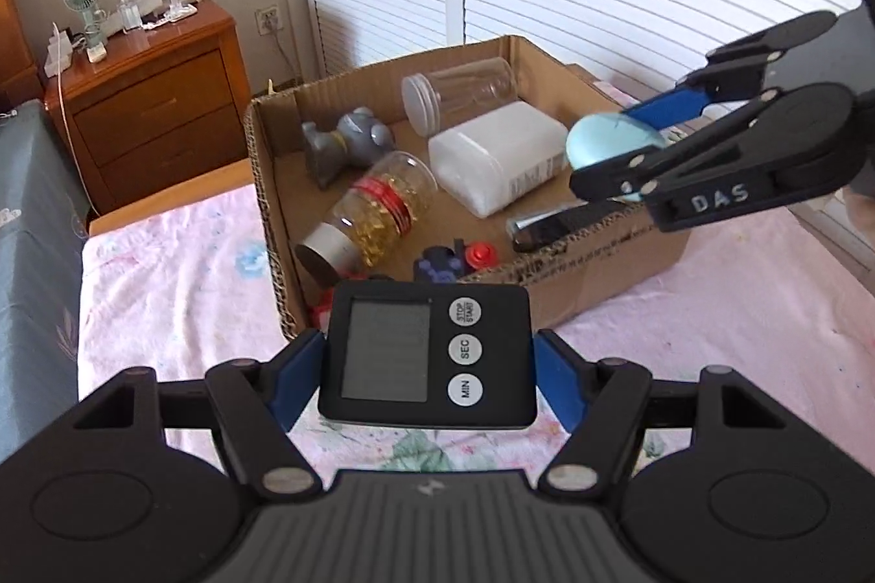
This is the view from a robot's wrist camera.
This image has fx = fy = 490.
Input: will need to grip the black digital timer at (415, 354), how wide is it
In inches, please.
Output: 2.3 inches
Input: Is the cardboard box at (617, 252) farther from the camera than the white bottle at (487, 161), or is it the other way around?
Output: the white bottle
Input: Which is nearer in depth, the grey toy at (361, 138) or the wooden nightstand at (152, 114)?
Output: the grey toy
Input: How far does the black digital timer at (415, 354) lie from the point of view of this shot in inches?
Output: 5.3 inches
